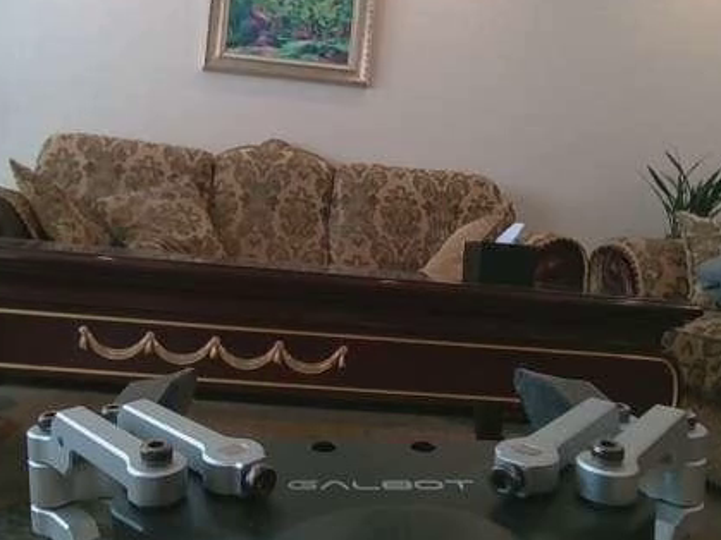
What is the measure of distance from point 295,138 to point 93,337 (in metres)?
2.229

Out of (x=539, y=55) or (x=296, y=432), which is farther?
(x=539, y=55)

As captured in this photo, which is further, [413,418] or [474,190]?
[474,190]

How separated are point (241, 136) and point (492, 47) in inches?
51.98

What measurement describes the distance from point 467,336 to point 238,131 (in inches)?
89.11

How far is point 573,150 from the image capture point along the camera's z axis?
11.094 feet

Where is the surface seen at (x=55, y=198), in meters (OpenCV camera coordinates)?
(-1.105, -0.259, 2.366)

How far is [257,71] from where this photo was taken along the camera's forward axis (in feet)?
10.383

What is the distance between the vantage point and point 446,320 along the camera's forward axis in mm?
1178

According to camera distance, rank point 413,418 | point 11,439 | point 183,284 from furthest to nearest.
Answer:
point 413,418
point 11,439
point 183,284

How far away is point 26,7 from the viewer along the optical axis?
3.014 metres

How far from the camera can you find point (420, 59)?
3.271 metres

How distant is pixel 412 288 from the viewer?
44.92 inches

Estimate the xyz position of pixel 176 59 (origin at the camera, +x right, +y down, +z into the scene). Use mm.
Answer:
(-882, -1009, 3118)

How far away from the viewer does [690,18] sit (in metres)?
3.446

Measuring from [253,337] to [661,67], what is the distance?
307.3 centimetres

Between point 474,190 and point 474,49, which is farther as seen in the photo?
point 474,49

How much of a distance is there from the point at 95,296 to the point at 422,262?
6.158 ft

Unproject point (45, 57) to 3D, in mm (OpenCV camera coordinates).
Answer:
(-1488, -1004, 3034)

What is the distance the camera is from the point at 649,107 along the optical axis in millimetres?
3426

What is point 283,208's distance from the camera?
2900 millimetres

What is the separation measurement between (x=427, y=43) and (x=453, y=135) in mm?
468

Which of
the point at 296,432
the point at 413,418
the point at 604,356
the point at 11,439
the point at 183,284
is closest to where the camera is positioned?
the point at 183,284
